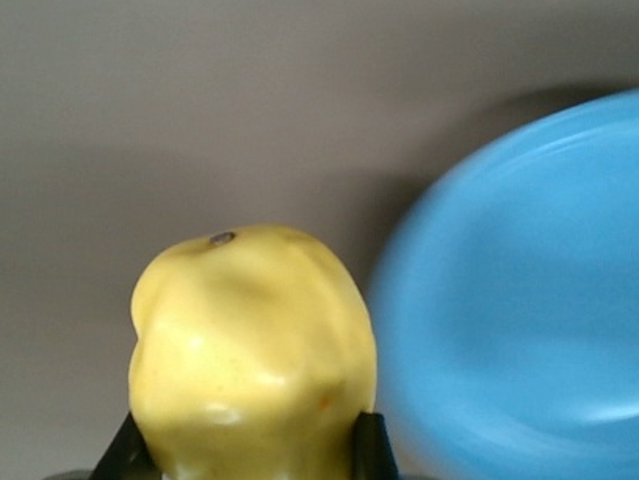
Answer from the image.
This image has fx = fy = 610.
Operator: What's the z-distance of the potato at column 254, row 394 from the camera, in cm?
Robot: 12.5 cm
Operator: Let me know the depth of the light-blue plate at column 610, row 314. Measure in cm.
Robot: 26.0 cm
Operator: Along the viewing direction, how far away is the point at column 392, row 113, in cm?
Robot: 24.2 cm
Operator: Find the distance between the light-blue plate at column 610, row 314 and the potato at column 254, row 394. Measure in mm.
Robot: 192 mm
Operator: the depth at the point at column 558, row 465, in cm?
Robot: 28.8 cm
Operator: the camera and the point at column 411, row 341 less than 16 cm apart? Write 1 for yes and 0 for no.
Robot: 0
